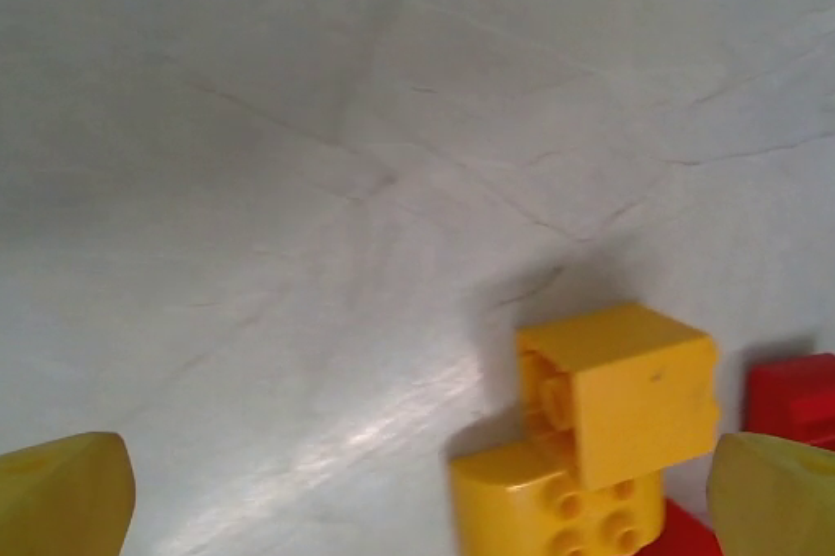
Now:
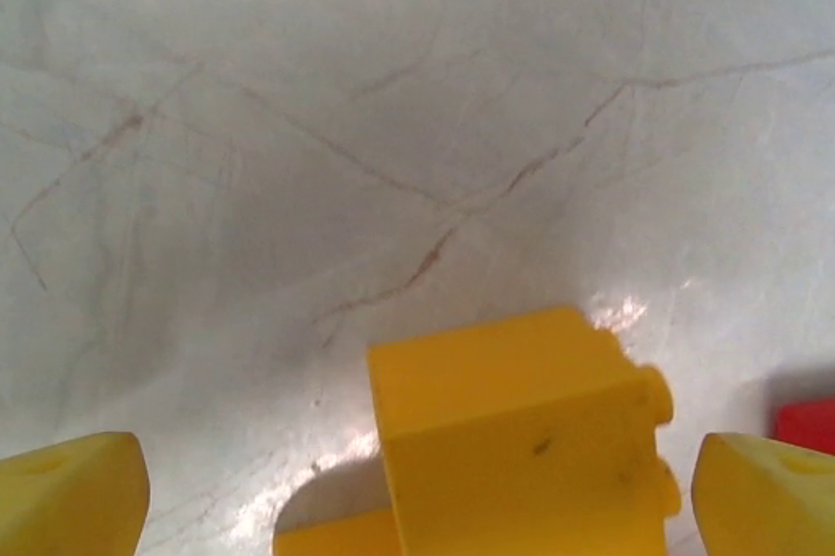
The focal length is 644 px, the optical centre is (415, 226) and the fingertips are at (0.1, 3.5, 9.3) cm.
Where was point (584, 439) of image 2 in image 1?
[677, 372]
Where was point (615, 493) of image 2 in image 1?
[692, 405]
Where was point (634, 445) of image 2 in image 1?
[703, 377]
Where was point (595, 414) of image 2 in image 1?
[684, 358]
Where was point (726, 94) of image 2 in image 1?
[726, 170]
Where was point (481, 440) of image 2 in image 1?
[624, 374]
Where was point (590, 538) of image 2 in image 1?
[678, 433]
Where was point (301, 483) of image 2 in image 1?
[465, 426]
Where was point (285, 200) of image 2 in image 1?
[475, 233]
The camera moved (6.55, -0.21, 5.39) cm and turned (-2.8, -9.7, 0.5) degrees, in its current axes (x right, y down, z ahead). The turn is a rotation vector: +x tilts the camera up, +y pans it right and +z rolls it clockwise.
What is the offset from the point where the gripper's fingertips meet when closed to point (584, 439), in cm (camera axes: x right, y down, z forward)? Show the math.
In image 1: (677, 372)
Lens distortion: small
Without the rotation = (677, 372) rotated by (2.8, 9.7, -0.5) degrees = (813, 348)
Parallax in x = 813 − 584 = 229 px
Pixels from centre = 813 − 415 = 398 px
Depth = (focal length × move right − pixels from centre × move ahead) ÷ parallax = (644 × 6.55 − 398 × 5.39) ÷ 229 = (4218.2 − 2145.22) ÷ 229 = 2072.98 ÷ 229 = 9.1 cm
Right of the camera = (x − centre x) × depth ÷ focal length = (584 − 415) × 9.1 ÷ 644 = 2.4 cm
Down from the camera = (y − centre y) × depth ÷ focal length = (439 − 226) × 9.1 ÷ 644 = 3.0 cm
From the fingertips = (right, down, depth) − fingertips = (2.4, 3.0, 9.1) − (0.1, 3.5, 9.3) = (2.3, -0.5, -0.2) cm
Between the fingers? maybe
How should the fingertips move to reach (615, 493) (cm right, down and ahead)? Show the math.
In image 1: (692, 405)
Lens distortion: small
Without the rotation = (692, 405) rotated by (2.8, 9.7, -0.5) degrees = (830, 384)
Parallax in x = 830 − 615 = 215 px
Pixels from centre = 830 − 415 = 415 px
Depth = (focal length × move right − pixels from centre × move ahead) ÷ parallax = (644 × 6.55 − 415 × 5.39) ÷ 215 = (4218.2 − 2236.85) ÷ 215 = 1981.35 ÷ 215 = 9.2 cm
Right of the camera = (x − centre x) × depth ÷ focal length = (615 − 415) × 9.2 ÷ 644 = 2.9 cm
Down from the camera = (y − centre y) × depth ÷ focal length = (493 − 226) × 9.2 ÷ 644 = 3.8 cm
From the fingertips = (right, down, depth) − fingertips = (2.9, 3.8, 9.2) − (0.1, 3.5, 9.3) = (2.8, 0.3, -0.1) cm
Between the fingers? maybe
